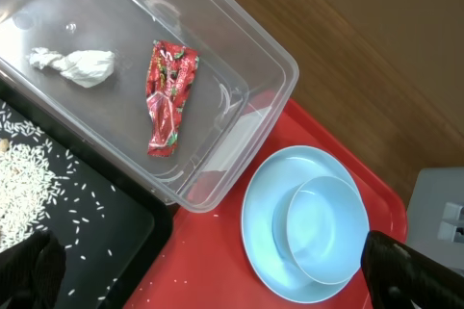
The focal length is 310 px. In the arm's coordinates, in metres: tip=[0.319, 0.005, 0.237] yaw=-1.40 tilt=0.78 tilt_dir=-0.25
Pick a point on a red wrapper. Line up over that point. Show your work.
Red wrapper: pixel (167, 96)
Spot straight below the gripper: (121, 222)
Error right in the picture: about 0.038 m
Error up in the picture: about 0.136 m
Picture right, in the arm's axes = (cos(yaw), sin(yaw)) = (cos(-1.40), sin(-1.40)) = (0.170, -0.985)
Picture up, in the arm's axes = (-sin(yaw), cos(yaw)) = (0.985, 0.170)
Move = error right * picture right + error up * picture up = 0.038 * (0.170, -0.985) + 0.136 * (0.985, 0.170) = (0.140, -0.014) m
Target = tip + move = (0.319, 0.005) + (0.140, -0.014) = (0.459, -0.009) m
Length of the move = sqrt(0.140^2 + (-0.014)^2) = 0.141 m
Lined up to begin with (within 0.02 m)? 0.141 >= 0.02, so no
